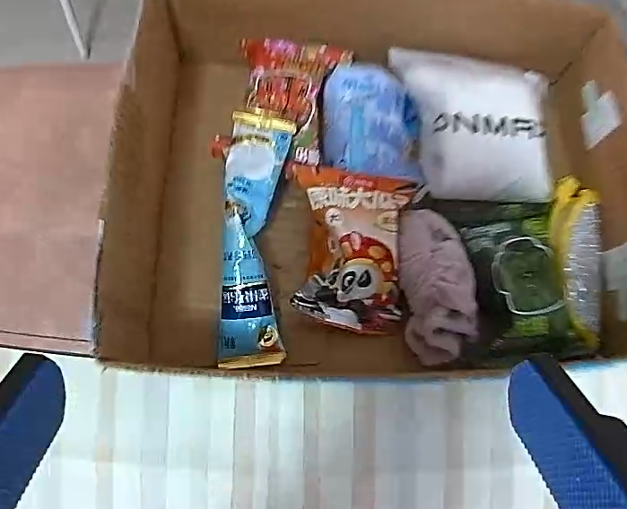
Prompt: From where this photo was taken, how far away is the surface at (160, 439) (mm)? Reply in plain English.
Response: The surface at (160, 439) appears at a camera distance of 351 mm.

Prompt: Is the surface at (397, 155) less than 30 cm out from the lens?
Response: No

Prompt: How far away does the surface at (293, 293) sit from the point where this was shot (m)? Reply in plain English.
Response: From the lens, the surface at (293, 293) is about 0.375 m away.

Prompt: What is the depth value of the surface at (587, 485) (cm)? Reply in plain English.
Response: The camera sees the surface at (587, 485) at a depth of 8.3 cm.

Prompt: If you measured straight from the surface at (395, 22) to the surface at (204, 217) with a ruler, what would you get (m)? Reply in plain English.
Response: Measured in 3D, the distance from the surface at (395, 22) to the surface at (204, 217) is 0.197 m.

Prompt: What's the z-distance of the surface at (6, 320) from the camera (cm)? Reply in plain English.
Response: In camera coordinates, the surface at (6, 320) has a depth of 36.0 cm.

